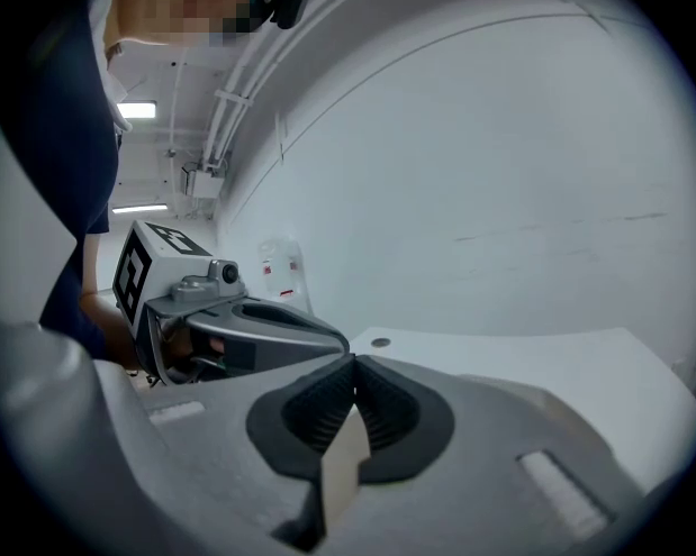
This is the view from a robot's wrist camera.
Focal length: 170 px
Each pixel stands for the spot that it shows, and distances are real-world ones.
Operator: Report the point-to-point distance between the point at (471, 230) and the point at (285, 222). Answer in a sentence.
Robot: The vector from the point at (471, 230) to the point at (285, 222) has a length of 1.48 m.
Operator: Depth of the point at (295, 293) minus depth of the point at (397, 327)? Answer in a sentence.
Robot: How much farther the point at (295, 293) is than the point at (397, 327) from the camera: 0.46 m.
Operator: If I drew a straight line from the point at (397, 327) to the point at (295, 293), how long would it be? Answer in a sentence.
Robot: The 3D distance between the point at (397, 327) and the point at (295, 293) comes to 0.86 m.
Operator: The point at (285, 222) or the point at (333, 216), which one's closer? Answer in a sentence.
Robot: Between the point at (285, 222) and the point at (333, 216), the nearer to the camera turns out to be the point at (333, 216).
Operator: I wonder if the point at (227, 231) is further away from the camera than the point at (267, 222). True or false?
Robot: true
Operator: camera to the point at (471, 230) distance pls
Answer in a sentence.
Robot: The point at (471, 230) lies at roughly 0.62 m from the camera.
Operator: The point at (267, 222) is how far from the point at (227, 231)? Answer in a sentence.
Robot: The real-world distance between the point at (227, 231) and the point at (267, 222) is approximately 1.94 m.
